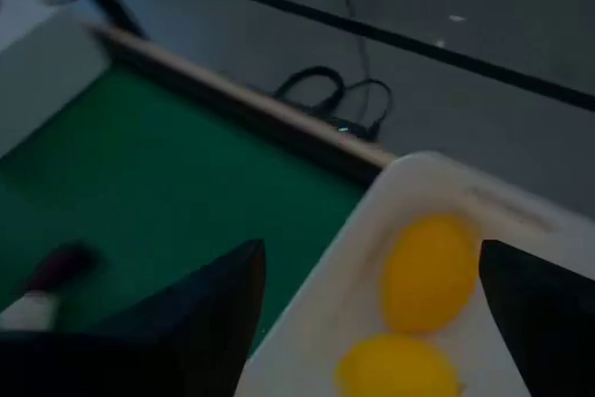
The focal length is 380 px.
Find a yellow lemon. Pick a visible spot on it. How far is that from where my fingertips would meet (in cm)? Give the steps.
Where the fingertips would meet: pixel (378, 256), depth: about 10.9 cm
Yellow lemon: pixel (429, 276), depth: about 22.9 cm
Forward = object depth - fingertip depth = 22.9 - 10.9 = 12.0 cm
Right of the fingertips: about 4.3 cm
Down from the fingertips: about 3.3 cm
Straight-line distance = sqrt(forward^2 + right^2 + down^2) = sqrt(12.0^2 + 4.3^2 + 3.3^2) = 13.2 cm
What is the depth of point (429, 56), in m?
1.495
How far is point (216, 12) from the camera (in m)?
1.837
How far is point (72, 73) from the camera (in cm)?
41.2
